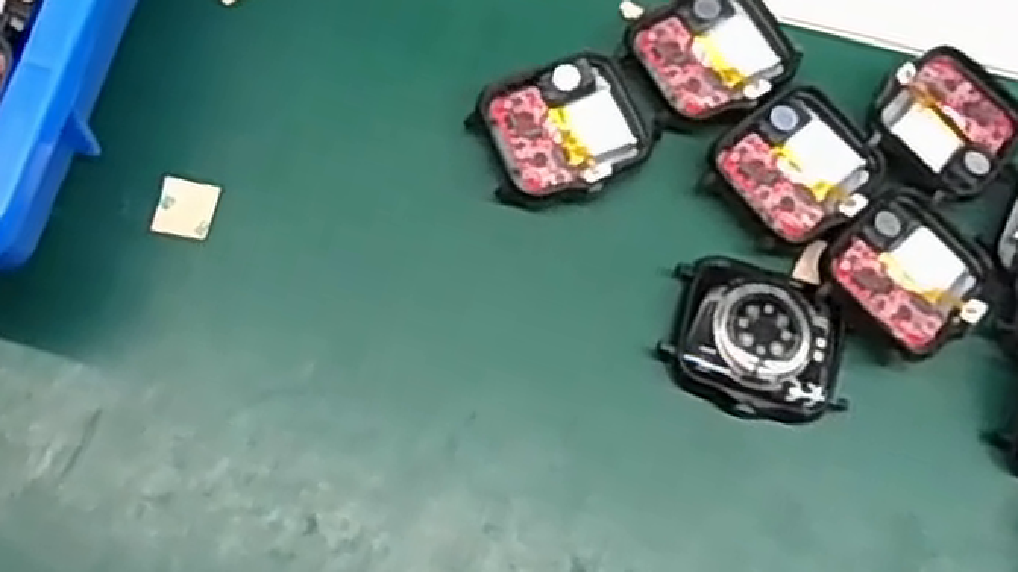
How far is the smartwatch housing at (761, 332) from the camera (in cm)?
30.3
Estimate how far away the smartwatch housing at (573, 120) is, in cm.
32.5
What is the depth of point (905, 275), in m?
0.304
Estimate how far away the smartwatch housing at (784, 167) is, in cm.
32.0
